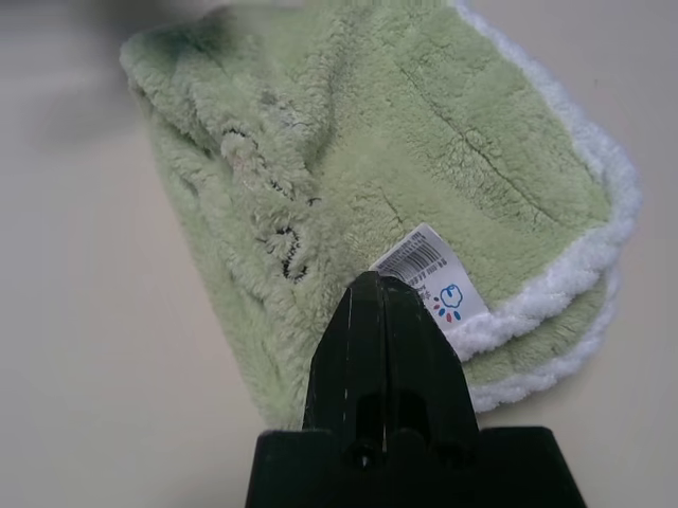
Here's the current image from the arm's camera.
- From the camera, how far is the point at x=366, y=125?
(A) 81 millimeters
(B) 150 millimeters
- B
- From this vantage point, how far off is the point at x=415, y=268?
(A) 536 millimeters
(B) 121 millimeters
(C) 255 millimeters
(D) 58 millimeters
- B
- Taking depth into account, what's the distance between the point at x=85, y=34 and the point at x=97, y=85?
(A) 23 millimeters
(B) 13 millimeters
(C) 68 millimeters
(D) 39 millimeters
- D
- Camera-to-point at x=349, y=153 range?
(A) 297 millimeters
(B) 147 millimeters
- B
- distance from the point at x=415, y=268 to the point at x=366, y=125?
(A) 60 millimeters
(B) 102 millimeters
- A
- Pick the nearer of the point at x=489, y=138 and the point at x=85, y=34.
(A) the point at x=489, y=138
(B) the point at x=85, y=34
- A
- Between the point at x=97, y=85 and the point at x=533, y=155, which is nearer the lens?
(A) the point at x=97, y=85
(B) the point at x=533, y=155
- B
